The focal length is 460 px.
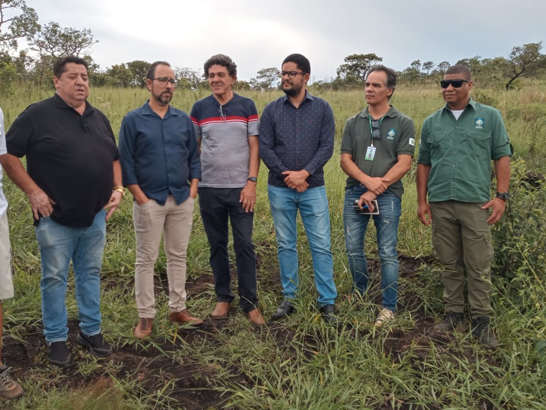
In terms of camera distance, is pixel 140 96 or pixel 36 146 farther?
pixel 140 96

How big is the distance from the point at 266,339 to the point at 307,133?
1.64 m

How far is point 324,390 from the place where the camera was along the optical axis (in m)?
2.71

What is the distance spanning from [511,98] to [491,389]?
12.4 meters

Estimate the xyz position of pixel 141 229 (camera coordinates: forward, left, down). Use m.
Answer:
(3.45, 1.00, 0.19)

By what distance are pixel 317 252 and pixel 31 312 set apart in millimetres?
2379

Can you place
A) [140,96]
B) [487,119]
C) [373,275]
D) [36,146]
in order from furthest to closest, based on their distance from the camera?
[140,96], [373,275], [487,119], [36,146]

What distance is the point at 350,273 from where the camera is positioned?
13.6 ft

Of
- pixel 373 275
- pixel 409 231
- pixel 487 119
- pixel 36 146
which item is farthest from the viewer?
pixel 409 231

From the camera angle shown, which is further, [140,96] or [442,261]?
[140,96]

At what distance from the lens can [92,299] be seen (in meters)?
3.25

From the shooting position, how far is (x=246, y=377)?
3.02m

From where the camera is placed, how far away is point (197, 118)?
12.3ft

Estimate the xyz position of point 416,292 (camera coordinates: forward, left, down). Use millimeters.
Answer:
(4147, -1307, 798)

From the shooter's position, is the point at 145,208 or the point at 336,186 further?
the point at 336,186

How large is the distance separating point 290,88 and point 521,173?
195 centimetres

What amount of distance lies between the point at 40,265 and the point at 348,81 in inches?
691

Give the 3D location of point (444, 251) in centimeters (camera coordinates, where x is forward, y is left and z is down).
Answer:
(367, -138, 37)

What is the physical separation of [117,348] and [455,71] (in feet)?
10.8

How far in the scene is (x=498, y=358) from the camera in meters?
3.26

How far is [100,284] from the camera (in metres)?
4.21

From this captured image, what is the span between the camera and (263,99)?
12.7 m

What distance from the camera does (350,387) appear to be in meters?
2.82
